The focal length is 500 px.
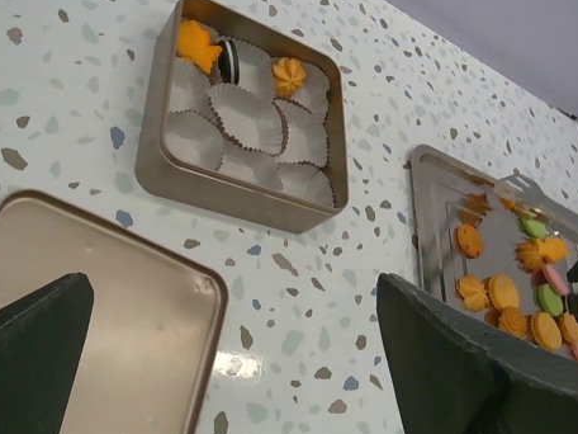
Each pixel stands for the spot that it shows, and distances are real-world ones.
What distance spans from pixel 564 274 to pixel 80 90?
694mm

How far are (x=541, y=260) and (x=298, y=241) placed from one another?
410mm

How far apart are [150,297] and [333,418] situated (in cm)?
19.1

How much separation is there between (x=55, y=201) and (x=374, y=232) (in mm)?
329

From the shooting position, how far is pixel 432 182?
643 millimetres

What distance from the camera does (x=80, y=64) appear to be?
1.347ft

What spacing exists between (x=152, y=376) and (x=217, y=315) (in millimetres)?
71

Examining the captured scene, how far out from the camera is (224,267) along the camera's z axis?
1.387 ft

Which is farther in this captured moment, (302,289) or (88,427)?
(302,289)

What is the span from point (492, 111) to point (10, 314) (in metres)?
0.83

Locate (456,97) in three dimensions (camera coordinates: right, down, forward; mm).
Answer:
(256, -183, 764)

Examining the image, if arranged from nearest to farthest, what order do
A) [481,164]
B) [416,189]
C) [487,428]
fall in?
[487,428], [416,189], [481,164]

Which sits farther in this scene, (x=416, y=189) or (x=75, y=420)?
(x=416, y=189)

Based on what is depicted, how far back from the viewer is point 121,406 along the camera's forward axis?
0.34 metres

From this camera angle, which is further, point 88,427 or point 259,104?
point 259,104

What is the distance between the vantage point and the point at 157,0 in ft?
1.60

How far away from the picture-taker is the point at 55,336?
0.387 feet

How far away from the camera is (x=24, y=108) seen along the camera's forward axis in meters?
0.37

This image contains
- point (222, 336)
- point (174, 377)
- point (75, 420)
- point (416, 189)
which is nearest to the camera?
point (75, 420)

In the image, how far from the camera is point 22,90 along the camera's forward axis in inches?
14.67

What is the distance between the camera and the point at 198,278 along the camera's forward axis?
40.1 centimetres

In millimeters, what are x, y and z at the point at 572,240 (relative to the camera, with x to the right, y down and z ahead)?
(438, 36, 789)

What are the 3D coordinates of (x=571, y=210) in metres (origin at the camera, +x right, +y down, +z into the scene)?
(0.445, -0.011, 0.804)
